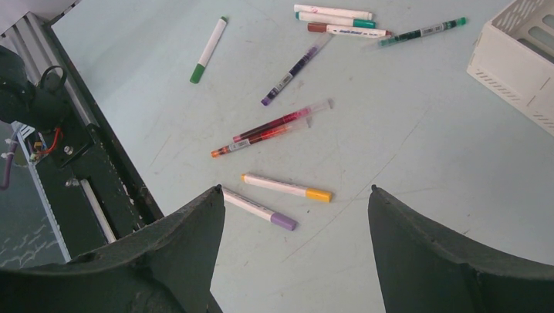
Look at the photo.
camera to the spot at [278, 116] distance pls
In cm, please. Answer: approx. 46.8cm
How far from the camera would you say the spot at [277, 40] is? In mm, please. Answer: approx. 513mm
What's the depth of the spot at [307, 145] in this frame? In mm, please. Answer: approx. 441mm
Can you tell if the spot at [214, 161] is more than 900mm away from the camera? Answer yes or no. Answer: no
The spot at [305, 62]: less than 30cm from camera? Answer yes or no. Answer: no
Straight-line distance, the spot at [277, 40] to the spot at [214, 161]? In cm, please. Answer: approx. 20.9cm
